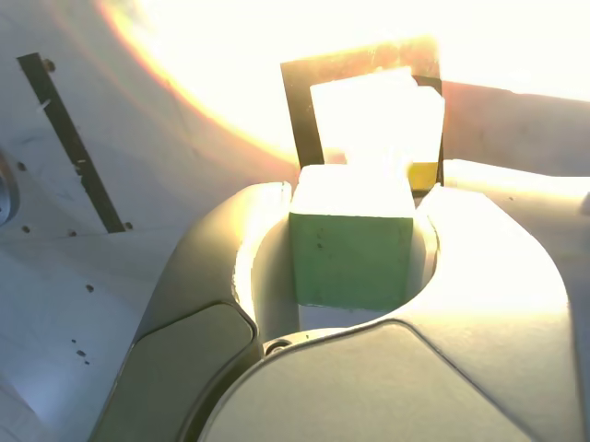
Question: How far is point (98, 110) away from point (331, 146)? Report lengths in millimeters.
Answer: 178 mm

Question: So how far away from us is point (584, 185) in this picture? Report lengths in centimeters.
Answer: 23.4 cm

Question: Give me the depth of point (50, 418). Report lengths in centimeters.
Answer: 53.1 cm

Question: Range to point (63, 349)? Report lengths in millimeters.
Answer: 436 mm

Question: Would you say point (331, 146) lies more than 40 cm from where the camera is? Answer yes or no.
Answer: no

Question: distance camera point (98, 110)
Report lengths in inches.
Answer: 10.6 in

